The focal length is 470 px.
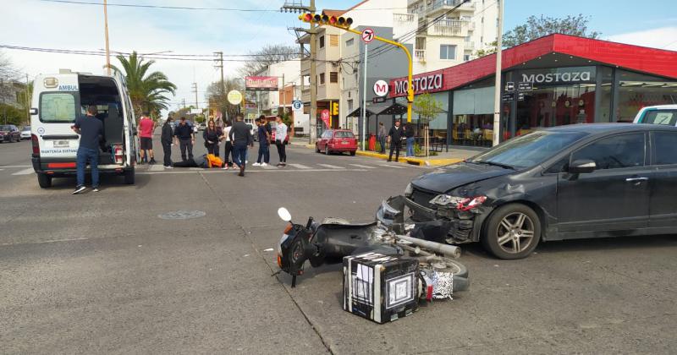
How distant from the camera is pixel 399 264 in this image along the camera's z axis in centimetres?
382

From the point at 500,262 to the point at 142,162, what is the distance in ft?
51.3

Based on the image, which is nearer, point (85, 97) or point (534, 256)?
point (534, 256)

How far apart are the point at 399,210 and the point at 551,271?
5.85 ft

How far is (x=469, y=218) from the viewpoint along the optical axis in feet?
17.6

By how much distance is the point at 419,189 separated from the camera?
605cm

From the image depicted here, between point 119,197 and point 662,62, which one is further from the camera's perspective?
point 662,62

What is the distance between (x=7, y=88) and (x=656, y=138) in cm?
5531

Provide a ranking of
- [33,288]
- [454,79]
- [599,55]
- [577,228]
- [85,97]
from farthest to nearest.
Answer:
[454,79]
[599,55]
[85,97]
[577,228]
[33,288]

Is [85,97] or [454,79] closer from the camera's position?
[85,97]

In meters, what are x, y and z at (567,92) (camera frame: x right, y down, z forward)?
(10.71, -3.98, 22.16)

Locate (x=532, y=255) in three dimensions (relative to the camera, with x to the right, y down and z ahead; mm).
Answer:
(2344, 945, 5715)

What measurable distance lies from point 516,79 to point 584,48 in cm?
322

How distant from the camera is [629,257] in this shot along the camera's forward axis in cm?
568

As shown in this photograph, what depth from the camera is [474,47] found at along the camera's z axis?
62531 millimetres

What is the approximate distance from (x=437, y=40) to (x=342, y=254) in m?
43.0

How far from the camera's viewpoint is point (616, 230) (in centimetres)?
577

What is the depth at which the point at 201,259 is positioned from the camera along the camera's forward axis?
18.6 feet

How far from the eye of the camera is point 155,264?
545 cm

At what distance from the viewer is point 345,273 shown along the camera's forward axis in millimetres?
4004

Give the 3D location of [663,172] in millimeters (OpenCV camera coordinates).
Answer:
(4019, -68, 5848)

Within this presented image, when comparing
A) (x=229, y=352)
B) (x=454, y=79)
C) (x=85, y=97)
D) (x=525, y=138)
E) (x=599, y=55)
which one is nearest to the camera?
(x=229, y=352)

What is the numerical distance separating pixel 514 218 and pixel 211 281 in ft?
11.3
